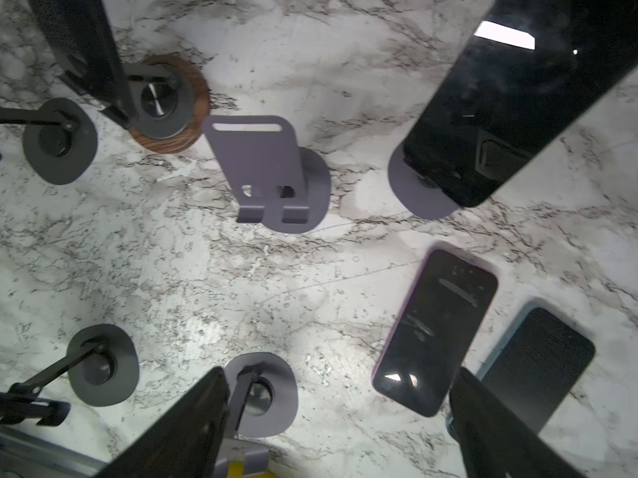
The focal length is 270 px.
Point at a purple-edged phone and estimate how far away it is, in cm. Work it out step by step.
Position in the image: (434, 331)
Edges: (400, 403), (466, 261)
Span in the image = √((466 − 400)² + (403 − 261)²) = 157 px
Actual span ≈ 14.4 cm
Depth = focal length × actual span / span in the image = 270 × 14.4 / 157 = 24.8 cm
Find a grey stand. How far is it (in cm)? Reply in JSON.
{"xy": [279, 177], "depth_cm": 19.5}
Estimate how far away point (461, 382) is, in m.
0.088
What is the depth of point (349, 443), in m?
0.274
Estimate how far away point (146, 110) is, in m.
0.268
